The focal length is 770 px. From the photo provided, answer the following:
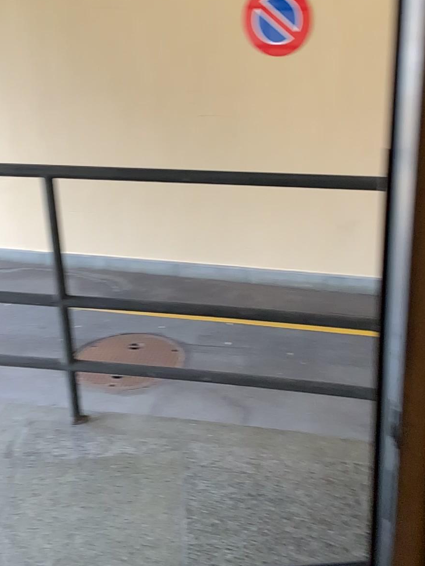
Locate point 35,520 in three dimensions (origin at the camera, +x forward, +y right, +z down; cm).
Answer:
(231, -52, 69)

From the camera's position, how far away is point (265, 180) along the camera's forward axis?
92.4 inches

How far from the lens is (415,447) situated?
85 centimetres

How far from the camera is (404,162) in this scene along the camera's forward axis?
743 mm

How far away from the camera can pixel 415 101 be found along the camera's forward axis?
70 cm

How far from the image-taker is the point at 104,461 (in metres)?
2.57

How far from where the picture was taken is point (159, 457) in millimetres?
2572

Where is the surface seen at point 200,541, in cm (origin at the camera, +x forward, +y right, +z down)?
(219, -3, 72)

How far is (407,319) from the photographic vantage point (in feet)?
2.61

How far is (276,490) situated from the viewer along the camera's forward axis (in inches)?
93.9

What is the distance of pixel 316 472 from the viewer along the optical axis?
2459 mm
